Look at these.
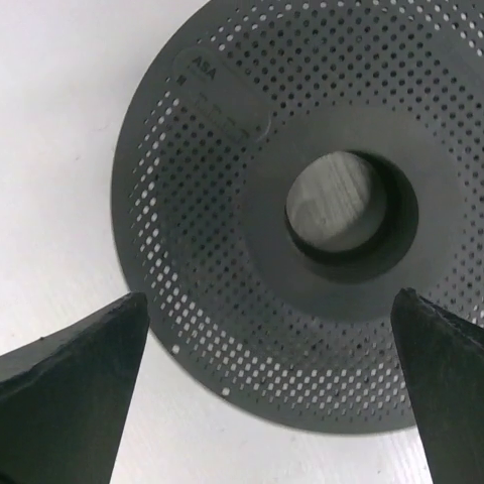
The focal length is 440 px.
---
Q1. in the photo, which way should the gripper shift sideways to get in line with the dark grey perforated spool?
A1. right

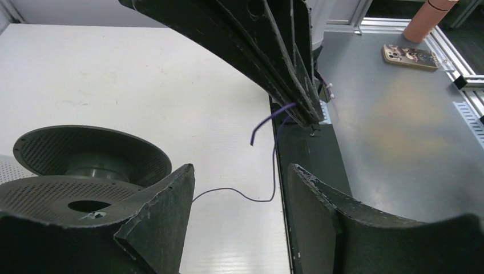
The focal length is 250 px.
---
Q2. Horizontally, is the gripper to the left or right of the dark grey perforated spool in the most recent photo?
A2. right

